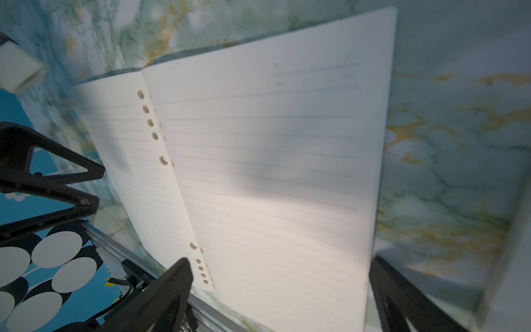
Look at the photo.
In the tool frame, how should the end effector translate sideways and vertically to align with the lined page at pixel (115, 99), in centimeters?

left: 13.3, up: 6.3

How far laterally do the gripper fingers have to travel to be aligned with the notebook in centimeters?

left: 2.0

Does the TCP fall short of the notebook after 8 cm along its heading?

no

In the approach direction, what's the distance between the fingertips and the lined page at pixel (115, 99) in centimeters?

9.6

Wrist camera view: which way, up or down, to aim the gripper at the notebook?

up

